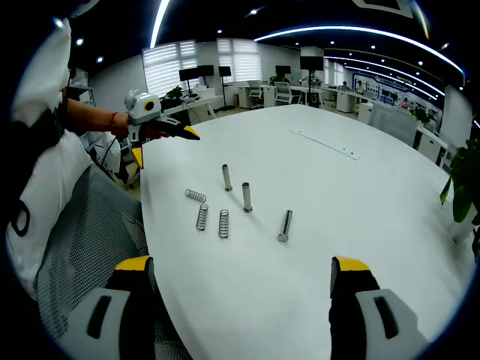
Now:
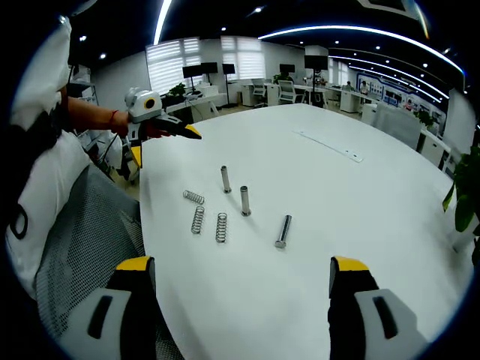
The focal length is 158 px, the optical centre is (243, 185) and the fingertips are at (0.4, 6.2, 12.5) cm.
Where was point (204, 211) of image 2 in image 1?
[207, 209]
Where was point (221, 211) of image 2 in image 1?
[223, 208]
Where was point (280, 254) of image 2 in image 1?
[282, 250]
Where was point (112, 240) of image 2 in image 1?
[114, 240]
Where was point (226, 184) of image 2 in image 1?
[228, 182]
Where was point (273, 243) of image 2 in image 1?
[275, 237]
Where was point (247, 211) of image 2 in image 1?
[249, 207]
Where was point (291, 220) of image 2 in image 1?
[292, 215]
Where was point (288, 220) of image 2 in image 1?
[289, 215]
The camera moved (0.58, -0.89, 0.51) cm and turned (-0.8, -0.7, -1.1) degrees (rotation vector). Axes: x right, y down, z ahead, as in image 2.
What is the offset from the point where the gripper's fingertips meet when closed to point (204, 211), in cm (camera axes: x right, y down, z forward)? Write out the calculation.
Match in image 1: (207, 209)
Lens distortion: small
Without the rotation = (207, 209) rotated by (0.8, 0.7, 1.1) degrees = (209, 206)
Parallax in x = 209 - 204 = 5 px, too small to triangulate
Depth by eye ~ 28.9 cm
Right of the camera ~ -7.3 cm
Down from the camera ~ 5.0 cm
From the fingertips = (right, down, depth) - fingertips = (-7.3, 5.0, 28.9) - (0.4, 6.2, 12.5) = (-7.7, -1.2, 16.4) cm
Between the fingers? no
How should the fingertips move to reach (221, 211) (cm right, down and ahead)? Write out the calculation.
Match in image 1: (223, 208)
Lens distortion: small
Without the rotation = (223, 208) rotated by (0.8, 0.7, 1.1) degrees = (225, 205)
Parallax in y = 205 - 211 = -6 px, too small to triangulate
Depth by eye ~ 28.7 cm
Right of the camera = (x - centre x) * depth / focal length = (221 - 243) * 28.7 / 158 = -4.0 cm
Down from the camera = (y - centre y) * depth / focal length = (211 - 185) * 28.7 / 158 = 4.7 cm
From the fingertips = (right, down, depth) - fingertips = (-4.0, 4.7, 28.7) - (0.4, 6.2, 12.5) = (-4.4, -1.5, 16.2) cm
Between the fingers? no
